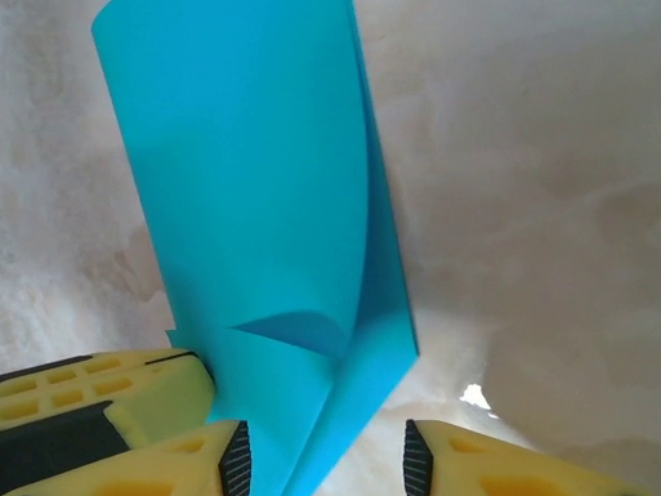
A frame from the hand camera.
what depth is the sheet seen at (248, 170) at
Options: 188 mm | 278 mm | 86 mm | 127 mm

127 mm

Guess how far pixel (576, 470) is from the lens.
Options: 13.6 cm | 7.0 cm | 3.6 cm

7.0 cm

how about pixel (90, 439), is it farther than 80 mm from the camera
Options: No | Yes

Yes

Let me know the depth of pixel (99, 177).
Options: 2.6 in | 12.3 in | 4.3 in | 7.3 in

7.3 in

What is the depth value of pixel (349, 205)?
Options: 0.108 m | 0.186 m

0.108 m

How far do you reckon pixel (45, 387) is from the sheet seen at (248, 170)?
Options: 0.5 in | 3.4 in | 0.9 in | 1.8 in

3.4 in

